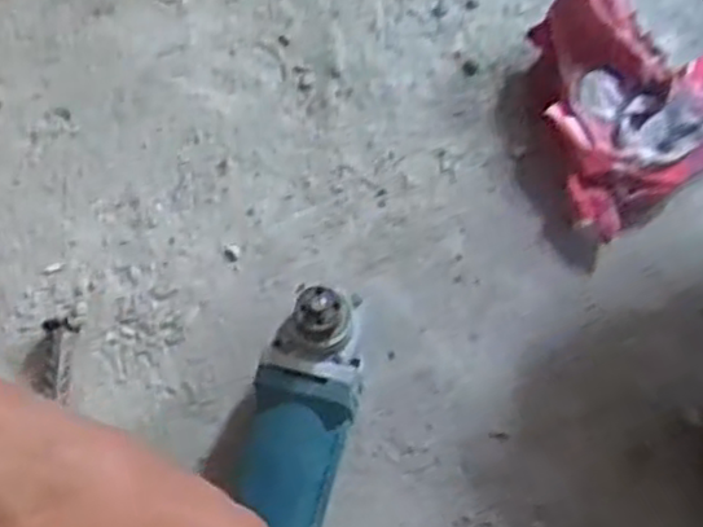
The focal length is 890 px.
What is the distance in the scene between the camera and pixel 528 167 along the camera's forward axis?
2.255 ft

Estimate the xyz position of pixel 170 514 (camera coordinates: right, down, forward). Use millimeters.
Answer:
(-42, 58, 204)

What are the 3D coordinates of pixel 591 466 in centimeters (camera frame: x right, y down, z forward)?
(17.2, 14.6, 63.8)

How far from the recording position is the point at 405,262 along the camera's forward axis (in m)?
0.649

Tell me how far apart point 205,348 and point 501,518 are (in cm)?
23.3

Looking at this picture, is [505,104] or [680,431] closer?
[680,431]

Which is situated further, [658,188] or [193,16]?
[193,16]

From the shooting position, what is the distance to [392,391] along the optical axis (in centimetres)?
61.6

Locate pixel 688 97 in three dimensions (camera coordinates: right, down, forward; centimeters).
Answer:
(25.9, -12.7, 69.3)

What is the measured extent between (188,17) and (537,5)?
290 mm

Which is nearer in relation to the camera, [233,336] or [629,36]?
[233,336]

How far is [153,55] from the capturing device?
2.371ft

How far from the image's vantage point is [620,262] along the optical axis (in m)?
0.671

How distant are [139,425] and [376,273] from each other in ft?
0.651

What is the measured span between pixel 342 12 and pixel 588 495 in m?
0.430

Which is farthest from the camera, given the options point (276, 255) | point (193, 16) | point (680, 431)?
point (193, 16)

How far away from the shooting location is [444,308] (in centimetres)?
64.1

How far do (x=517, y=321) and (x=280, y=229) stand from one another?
0.610ft

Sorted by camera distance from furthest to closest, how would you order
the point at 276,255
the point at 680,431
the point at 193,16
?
1. the point at 193,16
2. the point at 276,255
3. the point at 680,431

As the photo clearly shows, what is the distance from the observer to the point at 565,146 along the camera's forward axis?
2.185ft

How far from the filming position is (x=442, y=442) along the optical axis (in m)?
0.603

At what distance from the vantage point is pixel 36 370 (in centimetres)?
59.7

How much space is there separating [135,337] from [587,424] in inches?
12.85
